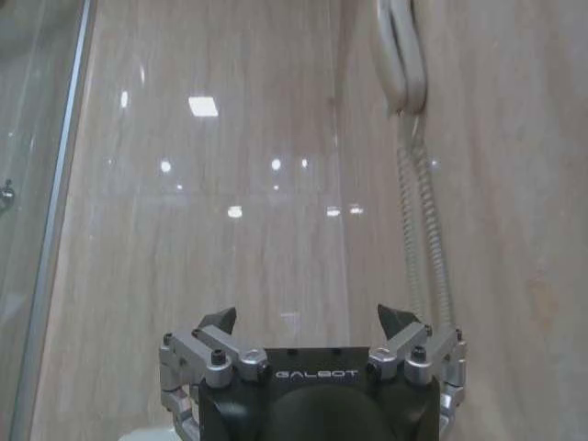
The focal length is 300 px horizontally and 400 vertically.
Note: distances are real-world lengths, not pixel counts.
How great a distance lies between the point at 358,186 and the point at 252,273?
0.455 metres

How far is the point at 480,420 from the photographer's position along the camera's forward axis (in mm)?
313

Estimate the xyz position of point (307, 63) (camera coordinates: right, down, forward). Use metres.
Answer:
(0.046, -0.535, 1.306)

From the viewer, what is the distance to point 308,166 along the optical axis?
1193mm

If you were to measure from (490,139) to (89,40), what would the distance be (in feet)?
5.115

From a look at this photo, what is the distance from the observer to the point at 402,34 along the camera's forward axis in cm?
45.7

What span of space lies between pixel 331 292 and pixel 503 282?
0.806 metres

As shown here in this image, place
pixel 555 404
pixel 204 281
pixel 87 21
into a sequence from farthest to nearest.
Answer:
pixel 87 21 → pixel 204 281 → pixel 555 404

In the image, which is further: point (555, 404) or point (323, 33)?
point (323, 33)

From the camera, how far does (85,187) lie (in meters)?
1.129

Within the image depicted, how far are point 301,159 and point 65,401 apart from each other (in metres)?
1.013

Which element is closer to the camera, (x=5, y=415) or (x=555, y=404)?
(x=555, y=404)

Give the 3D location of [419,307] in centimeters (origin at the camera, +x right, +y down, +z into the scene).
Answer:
(17.1, 8.5, 41.2)

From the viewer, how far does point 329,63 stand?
131.2 centimetres

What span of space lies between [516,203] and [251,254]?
91.4 cm

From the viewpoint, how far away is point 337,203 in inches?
45.64

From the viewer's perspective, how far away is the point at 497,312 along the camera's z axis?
0.292 meters

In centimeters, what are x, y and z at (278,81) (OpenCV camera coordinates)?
(-7.8, -46.6, 127.7)

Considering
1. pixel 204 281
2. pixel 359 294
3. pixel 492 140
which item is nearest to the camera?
pixel 492 140

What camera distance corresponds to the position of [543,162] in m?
0.240

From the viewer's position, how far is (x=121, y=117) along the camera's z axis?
1200 millimetres

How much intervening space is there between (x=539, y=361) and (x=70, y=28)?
170.3cm

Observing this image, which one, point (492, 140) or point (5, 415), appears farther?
point (5, 415)
